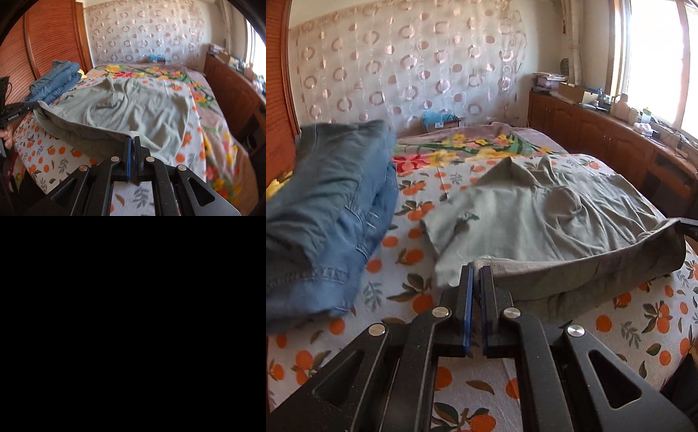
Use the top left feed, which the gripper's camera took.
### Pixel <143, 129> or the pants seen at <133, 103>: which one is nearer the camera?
pixel <143, 129>

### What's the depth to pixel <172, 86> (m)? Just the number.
0.306

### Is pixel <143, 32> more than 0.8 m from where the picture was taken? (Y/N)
Y.

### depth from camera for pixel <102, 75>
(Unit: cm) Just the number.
106.6

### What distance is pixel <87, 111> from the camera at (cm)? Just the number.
21.4

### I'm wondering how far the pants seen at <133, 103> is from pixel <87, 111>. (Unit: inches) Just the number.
4.2

